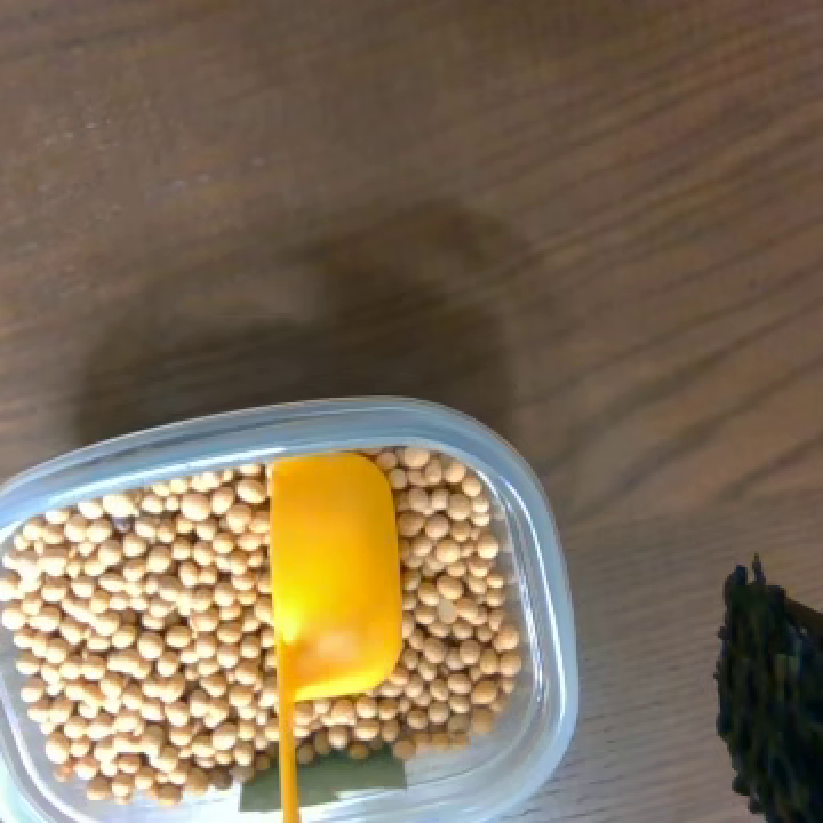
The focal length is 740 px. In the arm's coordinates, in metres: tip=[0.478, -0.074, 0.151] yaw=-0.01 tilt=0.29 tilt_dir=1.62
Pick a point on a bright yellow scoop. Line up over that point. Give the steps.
Bright yellow scoop: at (337, 540)
Where the gripper would land: (330, 492)
Error right in the picture ≈ 0.001 m
Error up in the picture ≈ -0.012 m
Picture right, in the arm's axes = (cos(yaw), sin(yaw)) = (cos(-0.01), sin(-0.01)) = (1.000, -0.010)
Picture up, in the arm's axes = (-sin(yaw), cos(yaw)) = (0.010, 1.000)
Move = error right × picture right + error up × picture up = 0.001 × (1.000, -0.010) + (-0.012) × (0.010, 1.000) = (0.001, -0.012) m
Goal = tip + move = (0.478, -0.074) + (0.001, -0.012) = (0.479, -0.086) m
Length of the move = √(0.001² + (-0.012)²) = 0.012 m
Lined up to begin with (within 0.02 m)? 0.012 < 0.02, so yes
